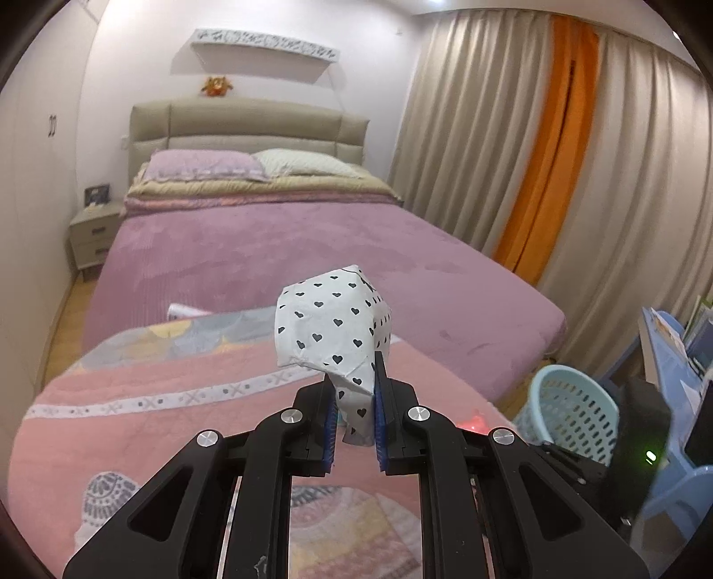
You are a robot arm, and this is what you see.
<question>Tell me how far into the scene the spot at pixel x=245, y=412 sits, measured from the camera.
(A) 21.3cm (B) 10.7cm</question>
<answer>(A) 21.3cm</answer>
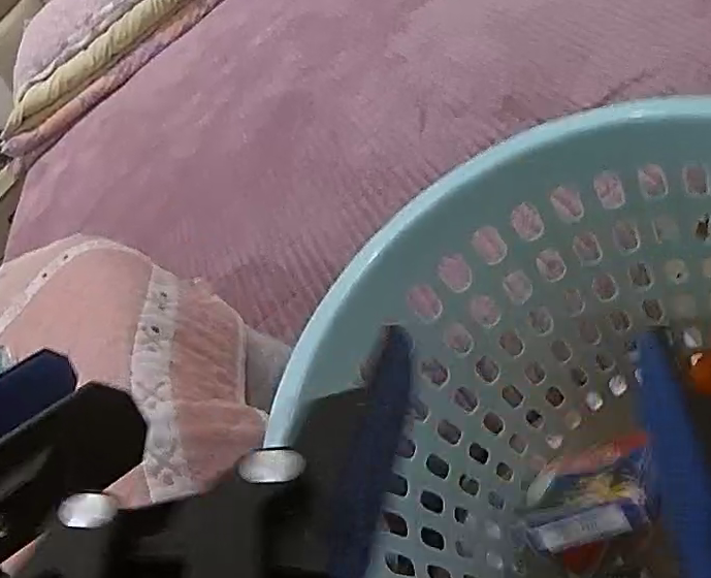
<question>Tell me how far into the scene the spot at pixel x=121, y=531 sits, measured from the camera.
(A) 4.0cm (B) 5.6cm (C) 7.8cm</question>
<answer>(C) 7.8cm</answer>
